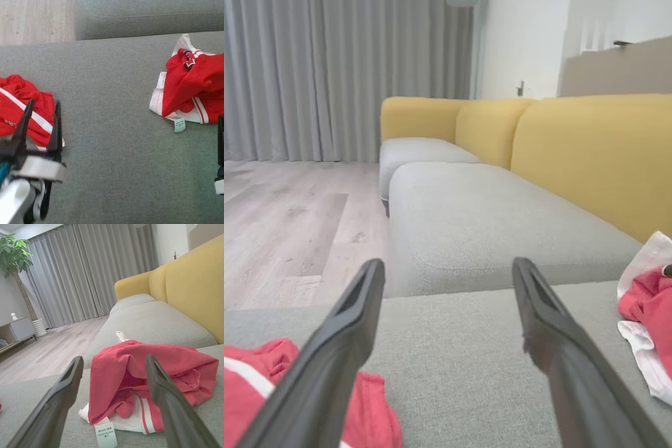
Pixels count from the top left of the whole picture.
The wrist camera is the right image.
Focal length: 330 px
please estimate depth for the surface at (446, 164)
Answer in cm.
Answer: 144.6 cm
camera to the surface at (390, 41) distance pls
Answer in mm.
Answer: 3266 mm
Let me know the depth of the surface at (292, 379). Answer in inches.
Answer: 2.4 in
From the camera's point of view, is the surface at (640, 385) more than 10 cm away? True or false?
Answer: True
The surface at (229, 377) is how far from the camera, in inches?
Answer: 8.1 in
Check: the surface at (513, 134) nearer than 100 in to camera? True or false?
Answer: True
